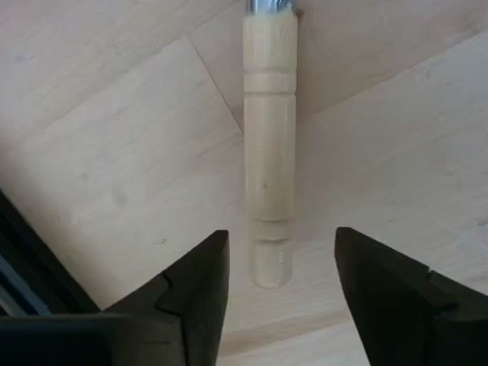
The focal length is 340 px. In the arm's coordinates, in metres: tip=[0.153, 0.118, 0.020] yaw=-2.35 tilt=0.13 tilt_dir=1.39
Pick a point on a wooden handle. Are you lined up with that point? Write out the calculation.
Wooden handle: pixel (270, 29)
Spot straight below the gripper: (280, 226)
Error right in the image ≈ -0.005 m
Error up in the image ≈ 0.062 m
Image right, in the arm's axes = (cos(yaw), sin(yaw)) = (cos(-2.35), sin(-2.35)) = (-0.703, -0.711)
Image up, in the arm's axes = (-sin(yaw), cos(yaw)) = (0.711, -0.703)
Move = error right * image right + error up * image up = -0.005 * (-0.703, -0.711) + 0.062 * (0.711, -0.703) = (0.048, -0.040) m
Target = tip + move = (0.153, 0.118) + (0.048, -0.040) = (0.201, 0.078) m
Distance to move = sqrt(0.048^2 + (-0.040)^2) = 0.062 m
Lined up (within 0.02 m)? 0.062 >= 0.02, so no
